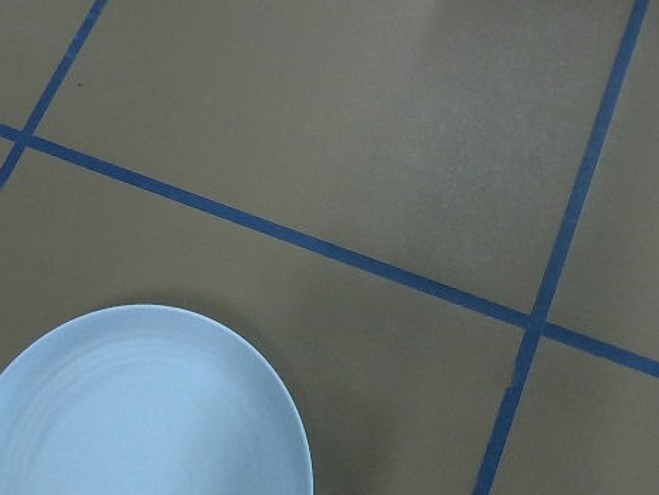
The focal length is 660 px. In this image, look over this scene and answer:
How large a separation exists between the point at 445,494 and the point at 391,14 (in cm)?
35.3

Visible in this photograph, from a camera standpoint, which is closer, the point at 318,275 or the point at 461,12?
the point at 318,275

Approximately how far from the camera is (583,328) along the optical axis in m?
0.44

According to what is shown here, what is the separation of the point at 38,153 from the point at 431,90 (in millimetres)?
302

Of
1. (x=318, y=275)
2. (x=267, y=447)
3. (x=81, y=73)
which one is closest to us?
(x=267, y=447)

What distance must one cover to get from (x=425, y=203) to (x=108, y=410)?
26.2 cm

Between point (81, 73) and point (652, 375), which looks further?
point (81, 73)

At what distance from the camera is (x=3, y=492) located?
412mm

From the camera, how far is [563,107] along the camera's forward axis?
491 millimetres

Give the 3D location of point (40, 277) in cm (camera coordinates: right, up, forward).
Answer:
(-21.0, -2.2, 46.4)

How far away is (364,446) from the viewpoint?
42.5cm

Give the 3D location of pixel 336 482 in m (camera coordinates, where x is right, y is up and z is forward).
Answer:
(0.004, -0.151, 0.419)

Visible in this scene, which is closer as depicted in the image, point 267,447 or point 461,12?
point 267,447

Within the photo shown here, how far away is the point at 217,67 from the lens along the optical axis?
0.51 metres

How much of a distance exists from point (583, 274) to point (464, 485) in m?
0.16

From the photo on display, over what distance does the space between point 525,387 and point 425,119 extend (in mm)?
202

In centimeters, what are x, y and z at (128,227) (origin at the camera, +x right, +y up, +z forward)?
(-14.8, 1.5, 47.4)

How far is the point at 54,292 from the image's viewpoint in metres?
0.46

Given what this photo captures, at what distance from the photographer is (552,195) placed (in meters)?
0.47

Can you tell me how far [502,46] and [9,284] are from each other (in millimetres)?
406

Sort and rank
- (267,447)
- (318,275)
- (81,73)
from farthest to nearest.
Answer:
1. (81,73)
2. (318,275)
3. (267,447)

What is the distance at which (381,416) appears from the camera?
43.0 cm

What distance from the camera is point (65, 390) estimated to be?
430 millimetres
